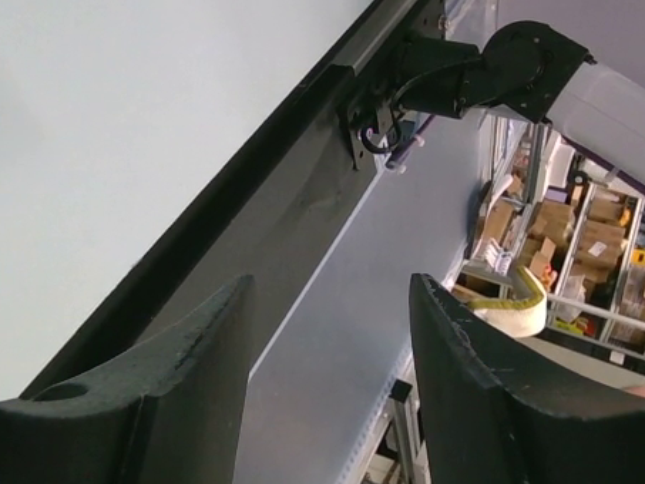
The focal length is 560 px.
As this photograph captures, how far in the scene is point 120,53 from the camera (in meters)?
0.237

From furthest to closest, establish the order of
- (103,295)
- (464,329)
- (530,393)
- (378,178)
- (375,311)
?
1. (375,311)
2. (378,178)
3. (103,295)
4. (464,329)
5. (530,393)

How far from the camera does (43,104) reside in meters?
0.214

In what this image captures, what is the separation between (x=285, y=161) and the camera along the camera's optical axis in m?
0.376

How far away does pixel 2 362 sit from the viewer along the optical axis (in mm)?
233

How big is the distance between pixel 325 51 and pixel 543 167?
3.841 feet

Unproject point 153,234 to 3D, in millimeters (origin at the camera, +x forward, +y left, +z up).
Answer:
(290, 87, 4)

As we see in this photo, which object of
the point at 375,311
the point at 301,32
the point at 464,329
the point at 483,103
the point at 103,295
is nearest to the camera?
the point at 464,329

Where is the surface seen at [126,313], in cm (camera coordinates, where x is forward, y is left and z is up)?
(29.1, 10.1, -3.7)

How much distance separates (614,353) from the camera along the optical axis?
415.0 cm

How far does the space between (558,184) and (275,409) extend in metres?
1.195

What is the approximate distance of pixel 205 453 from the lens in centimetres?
9.6

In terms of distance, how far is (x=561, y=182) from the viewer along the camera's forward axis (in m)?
1.424

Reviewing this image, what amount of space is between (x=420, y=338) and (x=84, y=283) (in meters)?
0.184

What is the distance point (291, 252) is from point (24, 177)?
0.731ft

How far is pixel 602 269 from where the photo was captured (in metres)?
4.213

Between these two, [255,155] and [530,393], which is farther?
[255,155]

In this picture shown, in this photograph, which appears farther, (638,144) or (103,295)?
(638,144)

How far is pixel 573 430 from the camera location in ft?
0.159

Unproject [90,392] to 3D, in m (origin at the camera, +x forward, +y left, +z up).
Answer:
(0.075, 0.031, -0.020)

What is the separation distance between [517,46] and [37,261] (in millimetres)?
354

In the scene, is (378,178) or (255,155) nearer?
(255,155)

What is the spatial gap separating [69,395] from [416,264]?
666 millimetres
